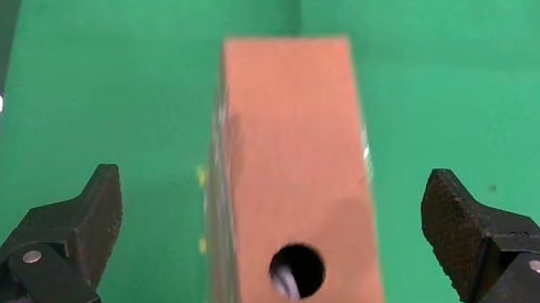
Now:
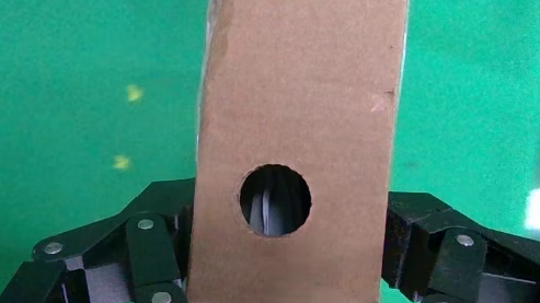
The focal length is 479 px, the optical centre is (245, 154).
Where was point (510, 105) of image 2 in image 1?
out of view
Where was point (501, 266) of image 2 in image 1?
on the gripper
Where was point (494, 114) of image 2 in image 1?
out of view
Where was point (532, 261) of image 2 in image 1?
on the gripper
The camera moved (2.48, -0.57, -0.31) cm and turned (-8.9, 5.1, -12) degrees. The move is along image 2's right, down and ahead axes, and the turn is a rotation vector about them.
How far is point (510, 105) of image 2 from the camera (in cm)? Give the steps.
Same point in image 1: out of view, so can't triangulate
Depth by eye ≈ 50.2 cm
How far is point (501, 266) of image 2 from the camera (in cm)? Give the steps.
Same point in image 1: it moves with the camera, so can't triangulate
Depth by eye ≈ 11.1 cm
